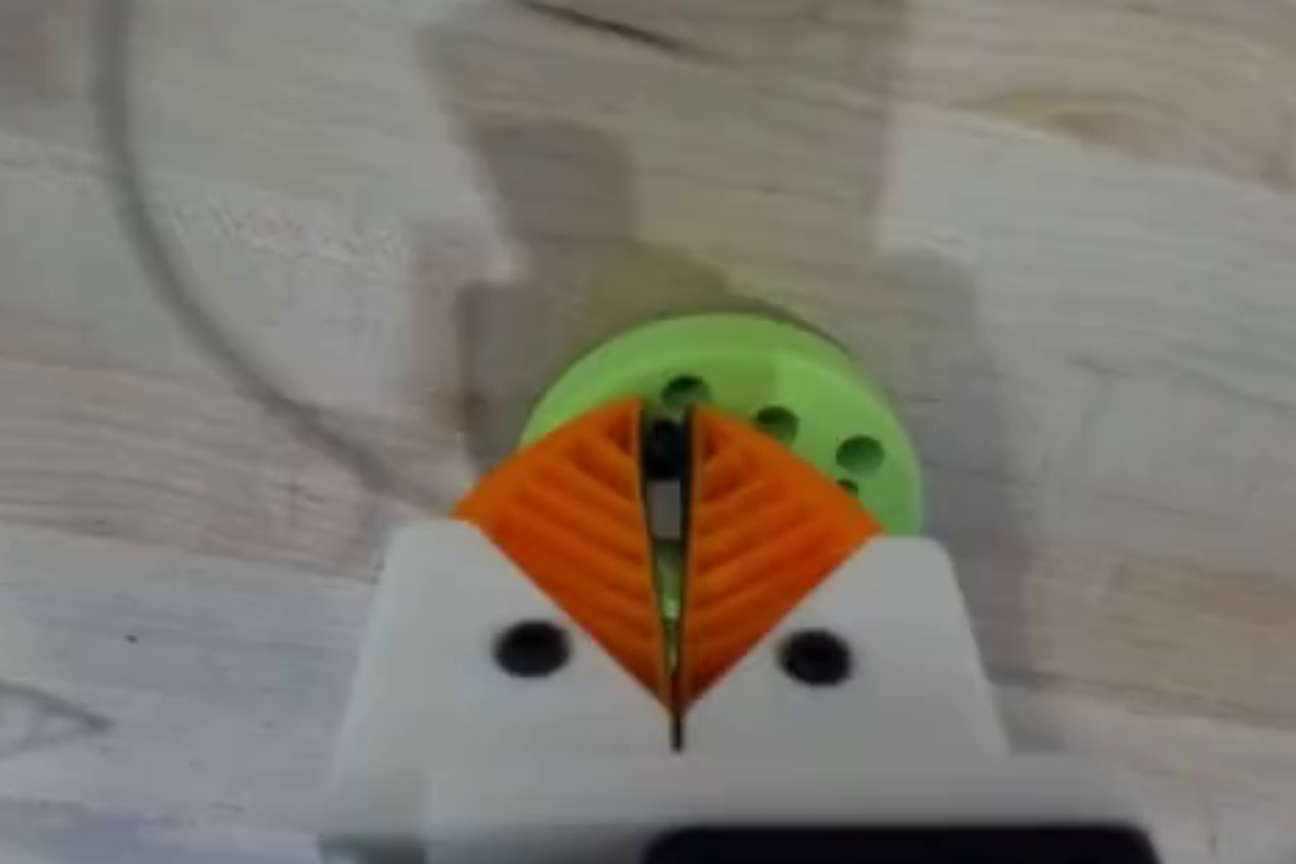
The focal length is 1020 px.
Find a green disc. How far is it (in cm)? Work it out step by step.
Pixel: (751, 366)
Endpoints: (574, 363), (910, 444)
Apparent size = √((910 − 574)² + (444 − 363)²) = 346 px
Real size ≈ 7.2 cm
Depth = focal length × real size / apparent size = 1020 × 7.2 / 346 = 21.2 cm
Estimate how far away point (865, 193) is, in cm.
20.4
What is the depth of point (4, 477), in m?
0.226
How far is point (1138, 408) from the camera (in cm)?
23.0
